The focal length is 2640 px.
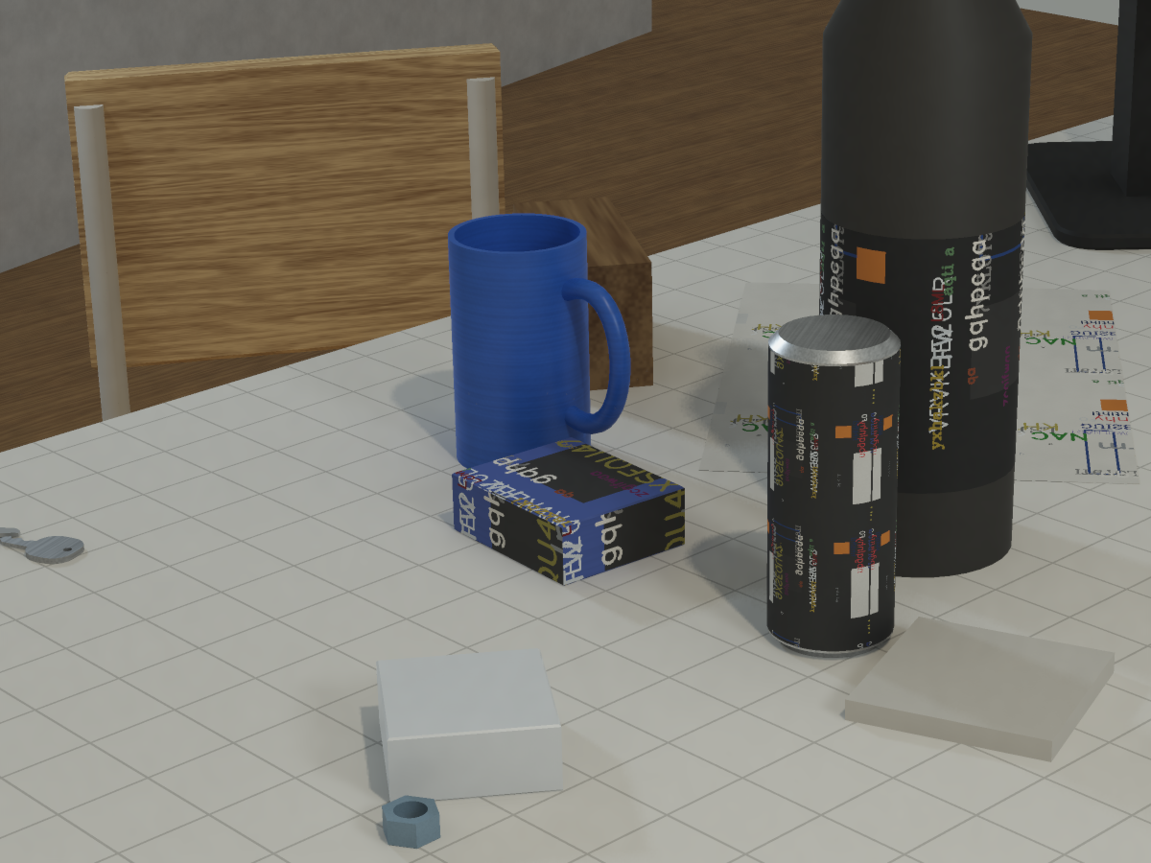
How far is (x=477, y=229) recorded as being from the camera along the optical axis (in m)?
1.29

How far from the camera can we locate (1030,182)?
171.3cm

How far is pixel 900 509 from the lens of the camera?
1.15 metres

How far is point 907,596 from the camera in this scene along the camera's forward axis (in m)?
1.14

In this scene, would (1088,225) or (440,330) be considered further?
(1088,225)

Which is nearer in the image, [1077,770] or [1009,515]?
[1077,770]

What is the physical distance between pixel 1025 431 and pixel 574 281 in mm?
248

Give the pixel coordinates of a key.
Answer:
[47, 548]

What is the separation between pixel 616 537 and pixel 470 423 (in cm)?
13.8

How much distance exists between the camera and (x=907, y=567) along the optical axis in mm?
1160

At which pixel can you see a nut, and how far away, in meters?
[411, 822], 0.949 meters

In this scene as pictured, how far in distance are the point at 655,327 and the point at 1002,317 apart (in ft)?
1.25

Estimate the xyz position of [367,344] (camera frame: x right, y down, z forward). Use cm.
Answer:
(-11.5, -4.8, 146.9)

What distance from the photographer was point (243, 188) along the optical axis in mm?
2584

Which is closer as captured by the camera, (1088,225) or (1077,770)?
(1077,770)

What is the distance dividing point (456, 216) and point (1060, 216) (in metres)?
1.09

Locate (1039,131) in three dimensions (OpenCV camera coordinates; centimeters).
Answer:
(97.0, -62.7, 553.3)

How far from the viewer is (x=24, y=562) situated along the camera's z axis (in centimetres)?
119.8

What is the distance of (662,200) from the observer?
5112 mm
